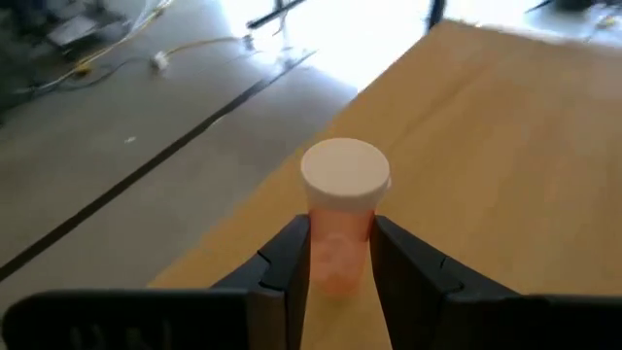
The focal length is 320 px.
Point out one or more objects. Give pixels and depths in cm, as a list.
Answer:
- pink bottle (342, 223): 10.2 cm

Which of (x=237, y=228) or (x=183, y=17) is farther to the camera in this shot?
(x=183, y=17)

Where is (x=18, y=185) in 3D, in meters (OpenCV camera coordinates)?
(-1.458, 0.035, 1.541)

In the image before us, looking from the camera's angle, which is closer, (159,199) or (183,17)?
(159,199)

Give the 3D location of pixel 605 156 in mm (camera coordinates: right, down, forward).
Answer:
(179, -13, 191)

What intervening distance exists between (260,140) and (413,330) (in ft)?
5.363

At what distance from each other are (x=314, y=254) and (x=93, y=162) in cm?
188.2

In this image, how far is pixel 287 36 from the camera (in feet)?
7.902

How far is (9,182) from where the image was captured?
1.560m

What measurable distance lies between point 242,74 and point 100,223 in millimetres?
1241

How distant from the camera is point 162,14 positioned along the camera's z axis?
9.256 ft

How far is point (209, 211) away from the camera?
1.370m

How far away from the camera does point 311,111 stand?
180.6 cm

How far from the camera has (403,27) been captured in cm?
238.3

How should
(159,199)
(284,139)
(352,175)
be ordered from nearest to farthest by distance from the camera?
(352,175)
(159,199)
(284,139)

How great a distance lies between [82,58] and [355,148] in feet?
9.615

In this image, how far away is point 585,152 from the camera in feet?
0.637

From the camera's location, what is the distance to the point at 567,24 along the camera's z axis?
226.3 centimetres
